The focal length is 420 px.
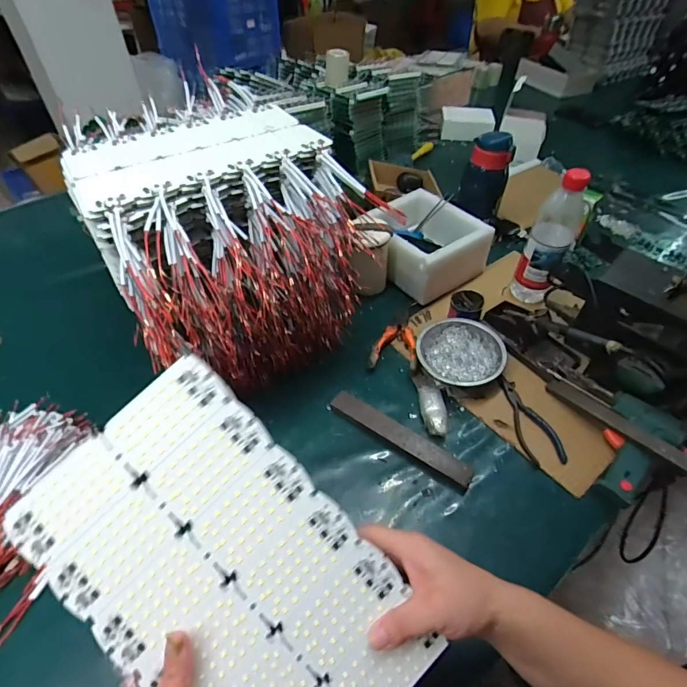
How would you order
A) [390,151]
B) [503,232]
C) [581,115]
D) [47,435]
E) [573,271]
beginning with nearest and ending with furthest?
1. [47,435]
2. [573,271]
3. [503,232]
4. [390,151]
5. [581,115]

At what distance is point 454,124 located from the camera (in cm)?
115.0

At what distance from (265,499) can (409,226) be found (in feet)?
2.08

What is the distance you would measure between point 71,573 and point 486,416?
0.50 m

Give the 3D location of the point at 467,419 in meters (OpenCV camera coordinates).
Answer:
(0.177, 0.109, 0.595)

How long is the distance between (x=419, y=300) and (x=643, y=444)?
0.37 m

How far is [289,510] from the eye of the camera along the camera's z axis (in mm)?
321

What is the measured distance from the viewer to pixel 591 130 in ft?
3.96

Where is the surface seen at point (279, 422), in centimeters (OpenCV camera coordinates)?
(-9.1, 11.3, 59.4)

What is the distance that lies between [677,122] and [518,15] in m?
1.17

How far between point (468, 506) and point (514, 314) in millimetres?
309

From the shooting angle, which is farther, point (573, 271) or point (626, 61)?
point (626, 61)

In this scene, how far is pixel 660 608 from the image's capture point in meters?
0.63

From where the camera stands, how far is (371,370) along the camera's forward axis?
655 millimetres

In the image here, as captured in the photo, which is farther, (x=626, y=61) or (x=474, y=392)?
(x=626, y=61)

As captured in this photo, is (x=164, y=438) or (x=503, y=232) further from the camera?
(x=503, y=232)

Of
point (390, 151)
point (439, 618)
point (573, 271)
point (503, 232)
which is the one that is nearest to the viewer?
point (439, 618)

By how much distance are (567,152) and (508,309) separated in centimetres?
89.9

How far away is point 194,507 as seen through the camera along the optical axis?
0.32 metres

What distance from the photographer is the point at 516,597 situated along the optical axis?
0.34 metres

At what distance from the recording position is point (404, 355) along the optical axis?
0.67 meters

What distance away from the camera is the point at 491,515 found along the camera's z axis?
50.5 centimetres

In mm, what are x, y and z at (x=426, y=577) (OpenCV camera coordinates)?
(65, 181, 324)
